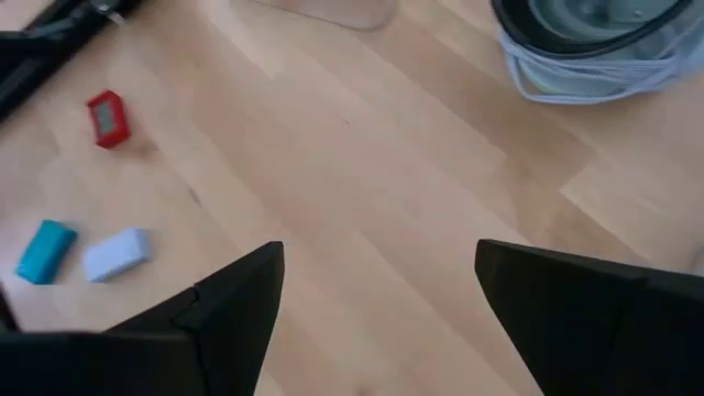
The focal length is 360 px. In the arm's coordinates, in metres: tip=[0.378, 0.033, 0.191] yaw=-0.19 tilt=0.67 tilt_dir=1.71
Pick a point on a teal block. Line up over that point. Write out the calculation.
Teal block: at (46, 252)
Spot straight below the gripper: (425, 283)
Error right in the image ≈ -0.387 m
Error up in the image ≈ 0.032 m
Image right, in the arm's axes = (cos(yaw), sin(yaw)) = (cos(-0.19), sin(-0.19)) = (0.982, -0.189)
Image up, in the arm's axes = (-sin(yaw), cos(yaw)) = (0.189, 0.982)
Move = error right × image right + error up × image up = -0.387 × (0.982, -0.189) + 0.032 × (0.189, 0.982) = (-0.374, 0.105) m
Goal = tip + move = (0.378, 0.033) + (-0.374, 0.105) = (0.004, 0.138) m
Length of the move = √((-0.374)² + 0.105²) = 0.388 m
Lined up before moving (within 0.02 m)? 0.388 ≥ 0.02, so no
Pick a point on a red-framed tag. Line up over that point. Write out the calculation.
Red-framed tag: at (107, 117)
Spot straight below the gripper: (425, 283)
Error right in the image ≈ -0.348 m
Error up in the image ≈ 0.188 m
Image right, in the arm's axes = (cos(yaw), sin(yaw)) = (cos(-0.19), sin(-0.19)) = (0.982, -0.189)
Image up, in the arm's axes = (-sin(yaw), cos(yaw)) = (0.189, 0.982)
Move = error right × image right + error up × image up = -0.348 × (0.982, -0.189) + 0.188 × (0.189, 0.982) = (-0.306, 0.250) m
Goal = tip + move = (0.378, 0.033) + (-0.306, 0.250) = (0.072, 0.283) m
Length of the move = √((-0.306)² + 0.250²) = 0.395 m
Lined up before moving (within 0.02 m)? 0.395 ≥ 0.02, so no
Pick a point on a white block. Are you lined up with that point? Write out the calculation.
White block: at (116, 253)
Spot straight below the gripper: (425, 283)
Error right in the image ≈ -0.300 m
Error up in the image ≈ 0.030 m
Image right, in the arm's axes = (cos(yaw), sin(yaw)) = (cos(-0.19), sin(-0.19)) = (0.982, -0.189)
Image up, in the arm's axes = (-sin(yaw), cos(yaw)) = (0.189, 0.982)
Move = error right × image right + error up × image up = -0.300 × (0.982, -0.189) + 0.030 × (0.189, 0.982) = (-0.289, 0.086) m
Goal = tip + move = (0.378, 0.033) + (-0.289, 0.086) = (0.089, 0.119) m
Length of the move = √((-0.289)² + 0.086²) = 0.302 m
Lined up (within 0.02 m)? 0.302 ≥ 0.02, so no
